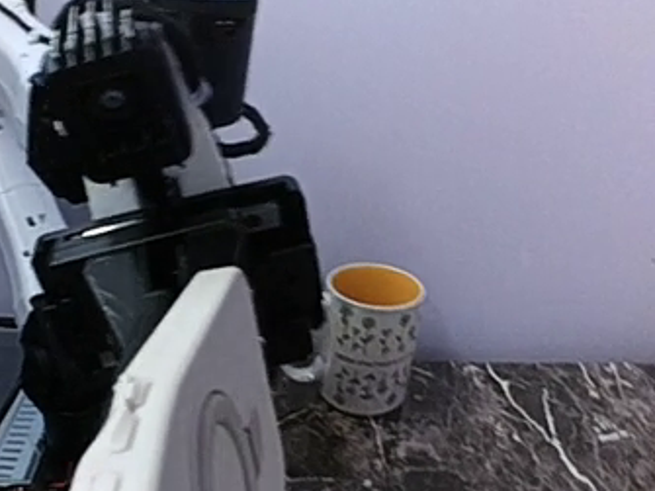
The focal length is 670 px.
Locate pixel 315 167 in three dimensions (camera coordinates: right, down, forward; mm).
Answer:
(-11, -77, 660)

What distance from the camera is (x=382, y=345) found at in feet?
1.874

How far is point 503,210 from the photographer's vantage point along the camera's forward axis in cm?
70.1

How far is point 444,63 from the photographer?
2.074ft

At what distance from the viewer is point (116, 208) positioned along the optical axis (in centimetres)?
23.1

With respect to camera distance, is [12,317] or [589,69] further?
[12,317]

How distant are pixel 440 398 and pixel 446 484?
0.124 metres

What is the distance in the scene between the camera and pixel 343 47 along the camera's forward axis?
2.024 feet

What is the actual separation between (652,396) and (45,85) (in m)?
0.701

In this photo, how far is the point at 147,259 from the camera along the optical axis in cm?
21.4

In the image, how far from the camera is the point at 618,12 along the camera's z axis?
627 millimetres

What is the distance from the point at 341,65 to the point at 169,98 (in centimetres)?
46.1

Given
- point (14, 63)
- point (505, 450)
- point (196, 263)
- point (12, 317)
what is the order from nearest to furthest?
point (196, 263)
point (14, 63)
point (505, 450)
point (12, 317)

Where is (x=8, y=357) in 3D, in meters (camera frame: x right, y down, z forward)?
(-0.327, 0.111, 0.627)

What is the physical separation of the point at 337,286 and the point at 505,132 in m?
0.241

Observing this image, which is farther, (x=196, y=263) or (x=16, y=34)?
(x=16, y=34)

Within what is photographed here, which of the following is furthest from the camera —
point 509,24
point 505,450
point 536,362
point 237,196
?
point 536,362

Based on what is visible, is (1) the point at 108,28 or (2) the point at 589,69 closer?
(1) the point at 108,28

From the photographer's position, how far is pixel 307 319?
0.828 feet

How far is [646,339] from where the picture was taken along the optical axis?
791 mm

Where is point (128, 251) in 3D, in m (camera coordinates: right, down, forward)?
(-0.065, 0.001, 0.211)

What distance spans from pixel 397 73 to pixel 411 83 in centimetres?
1.7

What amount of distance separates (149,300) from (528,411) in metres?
0.527
